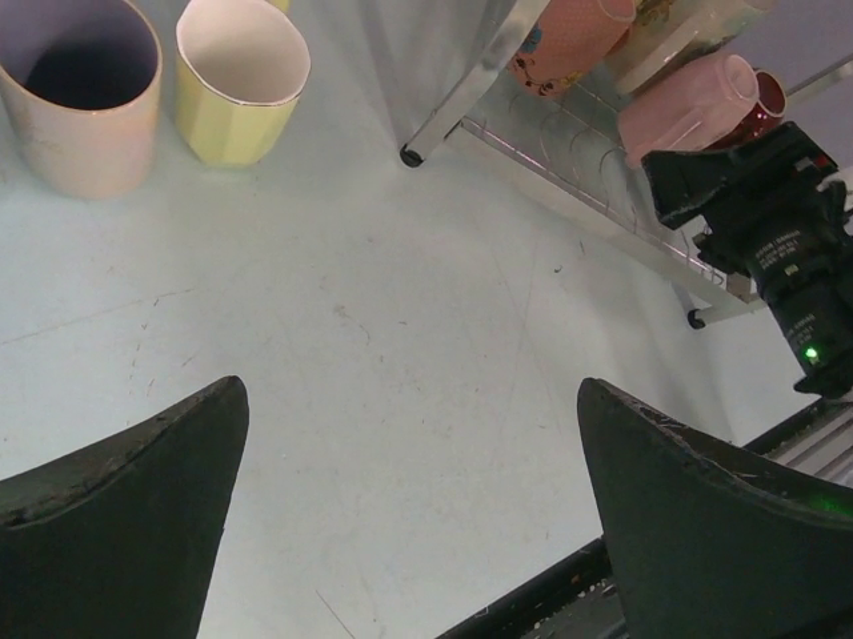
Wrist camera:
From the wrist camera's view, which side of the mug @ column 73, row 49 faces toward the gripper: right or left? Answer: Right
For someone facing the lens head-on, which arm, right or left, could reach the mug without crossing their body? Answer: Right
